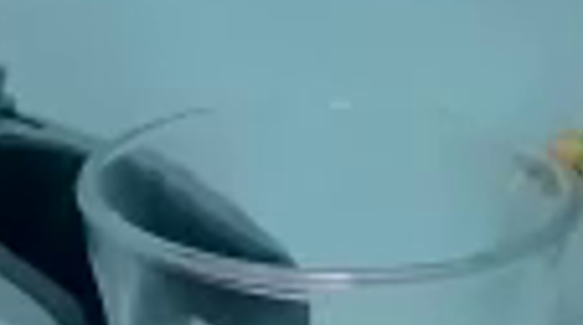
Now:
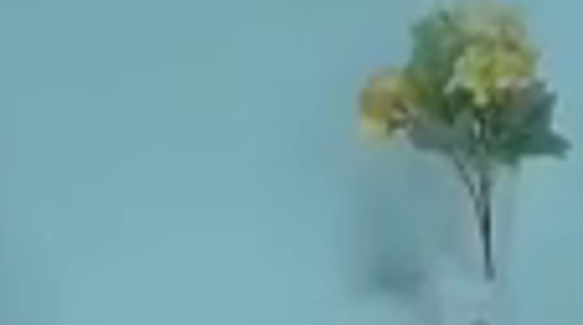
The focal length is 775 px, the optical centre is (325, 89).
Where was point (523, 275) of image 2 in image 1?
out of view
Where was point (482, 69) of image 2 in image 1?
out of view
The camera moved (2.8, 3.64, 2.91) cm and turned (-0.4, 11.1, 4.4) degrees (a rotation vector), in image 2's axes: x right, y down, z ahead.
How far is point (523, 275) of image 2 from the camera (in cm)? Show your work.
In image 1: out of view, so can't triangulate
Estimated depth ~ 85.8 cm
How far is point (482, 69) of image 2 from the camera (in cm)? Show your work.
In image 1: out of view, so can't triangulate
Estimated depth ~ 55.8 cm
